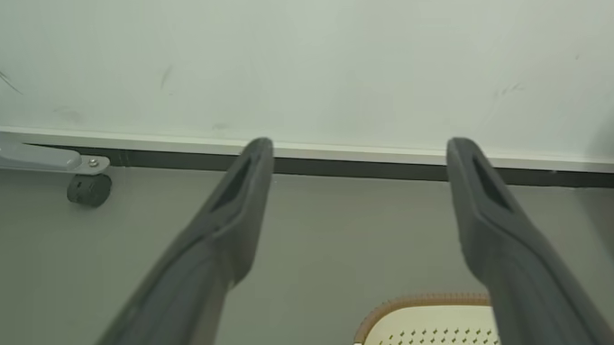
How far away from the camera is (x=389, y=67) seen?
687 millimetres

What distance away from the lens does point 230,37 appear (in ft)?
2.210

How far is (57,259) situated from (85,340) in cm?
15.2

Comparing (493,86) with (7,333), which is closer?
(7,333)

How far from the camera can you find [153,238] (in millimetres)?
718

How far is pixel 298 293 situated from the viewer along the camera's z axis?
2.123ft

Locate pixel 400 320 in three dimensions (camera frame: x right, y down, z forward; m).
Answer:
(0.103, 0.160, 0.476)

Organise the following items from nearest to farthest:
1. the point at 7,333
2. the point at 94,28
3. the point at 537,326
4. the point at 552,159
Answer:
the point at 537,326 < the point at 7,333 < the point at 94,28 < the point at 552,159

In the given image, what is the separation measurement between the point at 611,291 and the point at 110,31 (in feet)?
2.879

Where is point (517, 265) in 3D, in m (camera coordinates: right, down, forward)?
(0.041, 0.018, 0.082)

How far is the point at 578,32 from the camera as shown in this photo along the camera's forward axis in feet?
2.053

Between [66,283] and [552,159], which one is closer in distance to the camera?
[66,283]

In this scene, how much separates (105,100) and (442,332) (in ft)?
2.073

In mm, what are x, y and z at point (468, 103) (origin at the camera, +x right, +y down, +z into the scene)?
(278, -118, 716)

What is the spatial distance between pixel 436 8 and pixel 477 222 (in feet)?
1.991

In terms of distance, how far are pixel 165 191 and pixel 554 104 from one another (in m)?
0.695

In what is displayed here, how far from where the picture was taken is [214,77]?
71.9 cm

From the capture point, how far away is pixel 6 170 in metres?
0.817

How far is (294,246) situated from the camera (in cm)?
71.3

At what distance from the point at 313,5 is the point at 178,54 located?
0.228 m

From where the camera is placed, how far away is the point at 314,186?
0.817 meters

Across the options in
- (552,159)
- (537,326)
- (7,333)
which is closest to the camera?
(537,326)

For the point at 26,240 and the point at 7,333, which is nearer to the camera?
the point at 7,333
